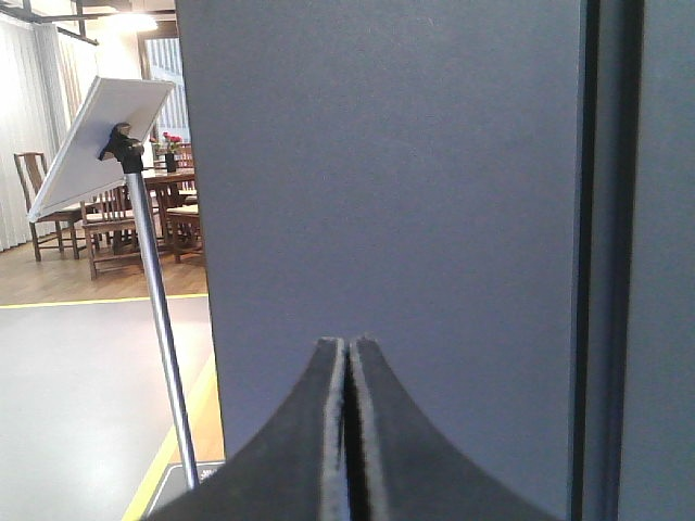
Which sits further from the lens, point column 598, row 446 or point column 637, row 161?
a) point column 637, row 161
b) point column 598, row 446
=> b) point column 598, row 446
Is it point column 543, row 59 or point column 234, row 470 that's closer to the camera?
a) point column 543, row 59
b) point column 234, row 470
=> b) point column 234, row 470
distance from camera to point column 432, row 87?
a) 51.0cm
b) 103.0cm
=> a) 51.0cm
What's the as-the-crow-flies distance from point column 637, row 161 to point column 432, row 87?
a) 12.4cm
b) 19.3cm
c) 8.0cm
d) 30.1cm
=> b) 19.3cm
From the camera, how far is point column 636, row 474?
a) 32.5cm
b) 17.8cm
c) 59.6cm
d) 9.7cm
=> c) 59.6cm
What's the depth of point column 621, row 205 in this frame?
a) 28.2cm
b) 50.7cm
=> b) 50.7cm
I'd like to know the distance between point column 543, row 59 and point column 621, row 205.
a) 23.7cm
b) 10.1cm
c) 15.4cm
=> c) 15.4cm
